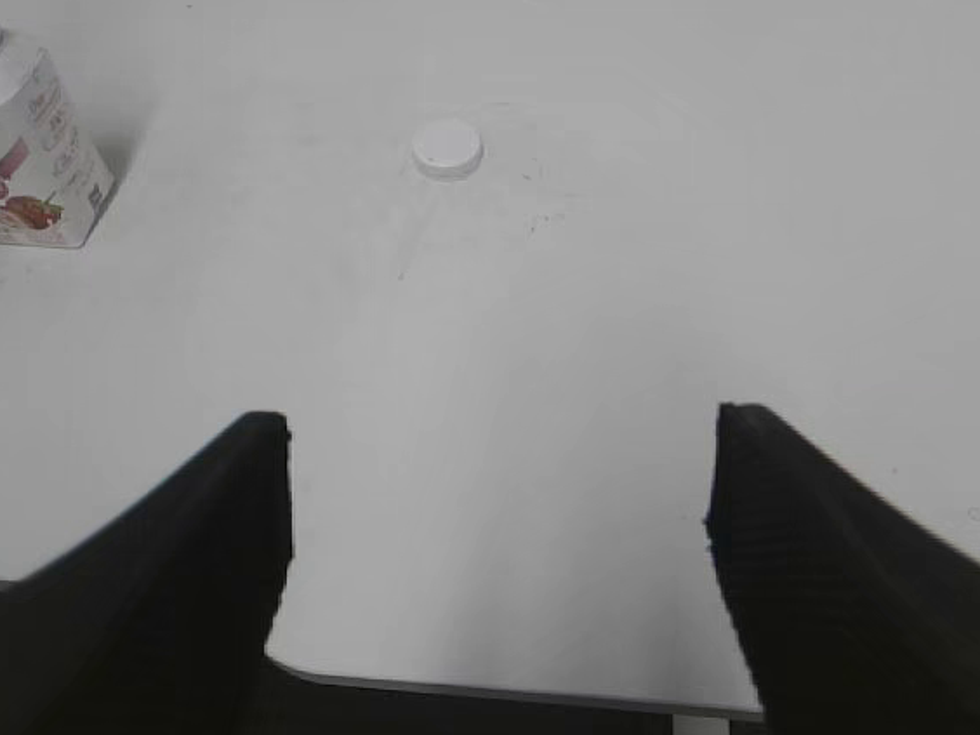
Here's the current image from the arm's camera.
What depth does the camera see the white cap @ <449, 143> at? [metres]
0.487 metres
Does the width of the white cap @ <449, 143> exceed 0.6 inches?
yes
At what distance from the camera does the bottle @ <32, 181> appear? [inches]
16.3 inches
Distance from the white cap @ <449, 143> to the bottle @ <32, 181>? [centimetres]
21.1 centimetres
